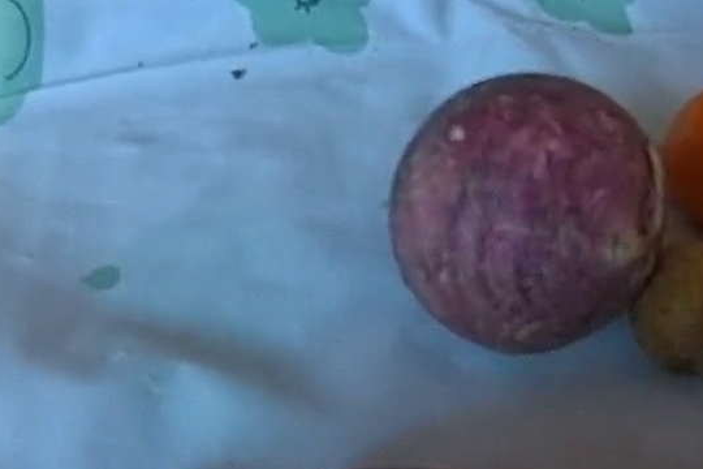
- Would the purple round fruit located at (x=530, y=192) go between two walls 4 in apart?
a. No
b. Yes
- b. Yes
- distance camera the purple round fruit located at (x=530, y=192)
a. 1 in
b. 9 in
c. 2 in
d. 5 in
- d. 5 in
